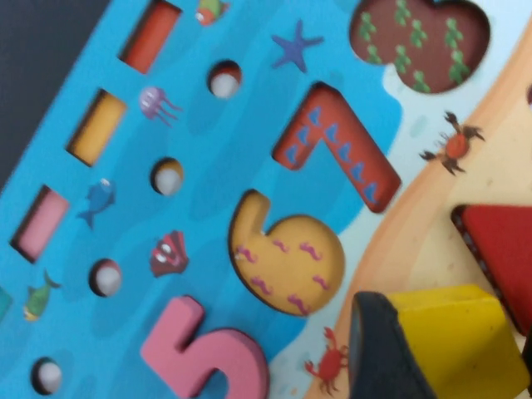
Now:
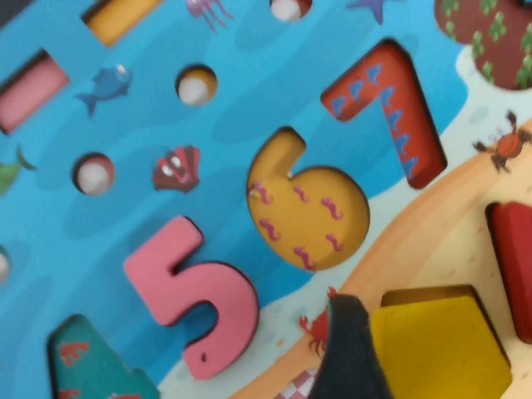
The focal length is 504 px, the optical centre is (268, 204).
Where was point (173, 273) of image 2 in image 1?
[181, 350]
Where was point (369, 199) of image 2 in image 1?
[338, 234]
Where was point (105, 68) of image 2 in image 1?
[93, 185]
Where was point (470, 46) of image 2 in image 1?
[393, 64]
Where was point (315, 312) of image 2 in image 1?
[318, 355]
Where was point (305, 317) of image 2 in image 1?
[310, 362]
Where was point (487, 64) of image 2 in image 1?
[417, 73]
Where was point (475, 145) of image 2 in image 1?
[424, 156]
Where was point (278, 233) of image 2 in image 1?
[270, 287]
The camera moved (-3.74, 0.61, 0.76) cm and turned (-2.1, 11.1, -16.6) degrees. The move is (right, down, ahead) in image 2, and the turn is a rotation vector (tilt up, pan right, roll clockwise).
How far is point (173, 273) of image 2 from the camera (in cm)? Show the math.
Same point in image 1: (181, 350)
Lens distortion: small
Without the rotation = (181, 350) rotated by (2.1, -11.1, 16.6) degrees = (40, 292)
Parallax in x = 40 - 173 = -133 px
Pixels from centre = 40 - 268 = -228 px
Depth = (focal length * move right - pixels from centre * move ahead) / parallax = (504 * (-3.74) - (-228) * 0.76) / (-133) = (-1884.96 - (-173.28)) / (-133) = -1711.68 / (-133) = 12.9 cm
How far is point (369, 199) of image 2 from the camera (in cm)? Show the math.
Same point in image 1: (338, 234)
Lens distortion: small
Without the rotation = (338, 234) rotated by (2.1, -11.1, 16.6) degrees = (232, 220)
Parallax in x = 232 - 369 = -137 px
Pixels from centre = 232 - 268 = -36 px
Depth = (focal length * move right - pixels from centre * move ahead) / parallax = (504 * (-3.74) - (-36) * 0.76) / (-137) = (-1884.96 - (-27.36)) / (-137) = -1857.6 / (-137) = 13.6 cm
